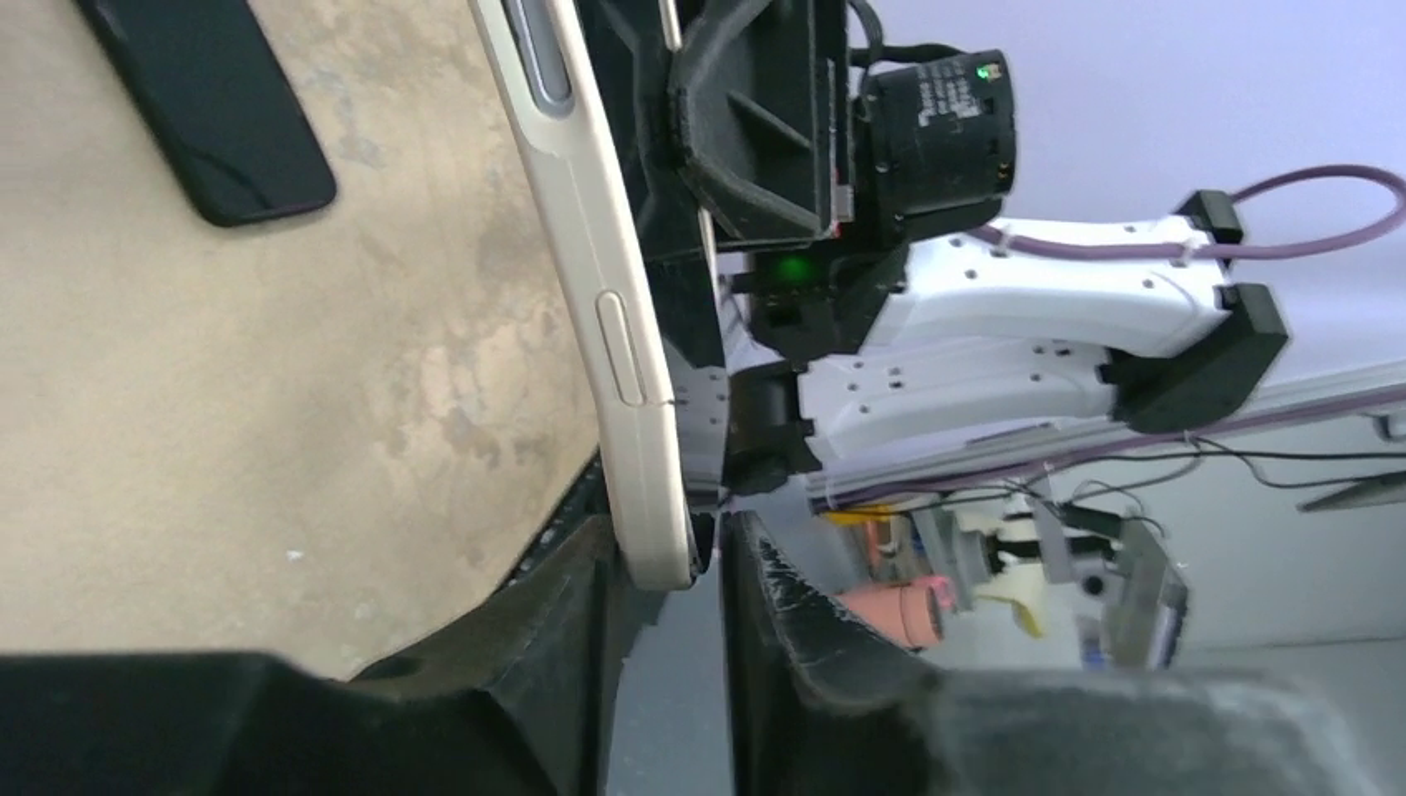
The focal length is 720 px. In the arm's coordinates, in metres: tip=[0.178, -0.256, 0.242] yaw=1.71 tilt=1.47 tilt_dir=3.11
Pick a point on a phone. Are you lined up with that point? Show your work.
Phone: at (188, 48)
Spot straight below the gripper: (116, 649)
Offset right in the picture ≈ -0.075 m (as if seen from straight overhead; perspective puts the point's pixel right of the landing spot)
Offset up in the picture ≈ 0.242 m
Picture right, in the arm's axes = (cos(yaw), sin(yaw)) = (cos(1.71), sin(1.71)) = (-0.139, 0.990)
Picture up, in the arm's axes = (-sin(yaw), cos(yaw)) = (-0.990, -0.139)
Move = offset right × picture right + offset up × picture up = -0.075 × (-0.139, 0.990) + 0.242 × (-0.990, -0.139) = (-0.229, -0.108) m
Goal = tip + move = (0.178, -0.256) + (-0.229, -0.108) = (-0.051, -0.364) m
Distance to move = √((-0.229)² + (-0.108)²) = 0.253 m
Lined up (within 0.02 m)? 0.253 ≥ 0.02, so no
